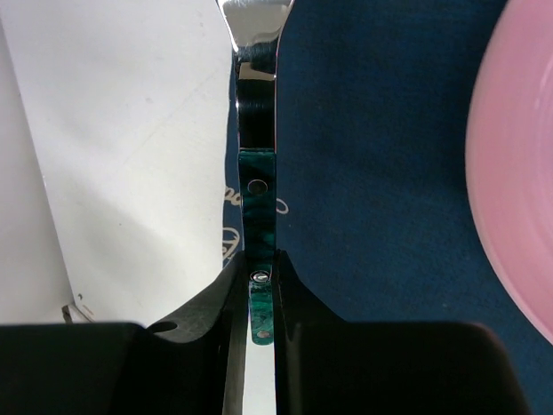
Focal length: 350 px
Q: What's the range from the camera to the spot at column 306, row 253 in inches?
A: 8.4 inches
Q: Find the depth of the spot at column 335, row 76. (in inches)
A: 6.4 inches
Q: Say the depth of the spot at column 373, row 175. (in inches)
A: 6.7 inches
